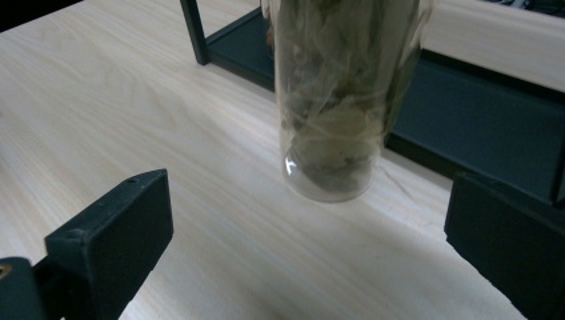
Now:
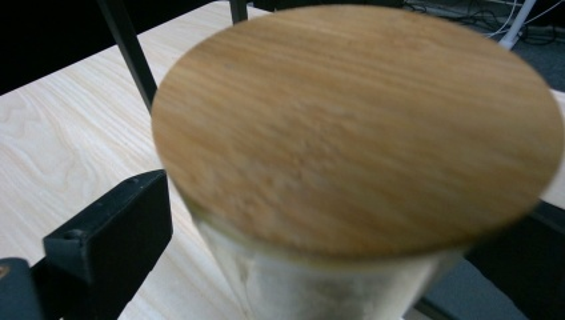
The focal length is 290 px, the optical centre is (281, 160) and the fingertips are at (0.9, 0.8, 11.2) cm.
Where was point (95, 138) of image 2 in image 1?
[127, 51]
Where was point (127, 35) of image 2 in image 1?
out of view
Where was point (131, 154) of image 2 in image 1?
[162, 62]
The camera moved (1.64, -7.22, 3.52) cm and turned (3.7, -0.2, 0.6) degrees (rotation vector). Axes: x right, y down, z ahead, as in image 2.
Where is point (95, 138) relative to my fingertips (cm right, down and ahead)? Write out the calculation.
Same point in image 1: (127, 51)
Lens distortion: small
Corrected for the turn = (127, 51) rotated by (-3.7, 0.2, -0.6) degrees = (131, 74)
Shift in y = 74 − 138 = -64 px
Pixels from centre = 74 − 160 = -86 px
Depth = (focal length × move down − pixels from centre × move ahead) / shift = (290 × (-7.22) − (-86) × 3.52) / (-64) = (-2093.8 − (-302.72)) / (-64) = -1791.08 / (-64) = 28.0 cm
Right of the camera ≈ -18.1 cm
Down from the camera ≈ -2.2 cm
Offset = (right, down, depth) − fingertips = (-18.1, -2.2, 28.0) − (0.9, 0.8, 11.2) = (-19.0, -3.0, 16.8) cm
If I closed now, would that point be between the fingertips? no
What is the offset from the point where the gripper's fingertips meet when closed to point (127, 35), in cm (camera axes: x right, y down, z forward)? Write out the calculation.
Same point in image 1: out of view, so can't triangulate
Depth by eye ≈ 16.9 cm
Right of the camera ≈ -9.1 cm
Down from the camera ≈ -7.4 cm
Offset = (right, down, depth) − fingertips = (-9.1, -7.4, 16.9) − (0.9, 0.8, 11.2) = (-10.0, -8.2, 5.7) cm
If I closed now, would that point be between the fingertips? no
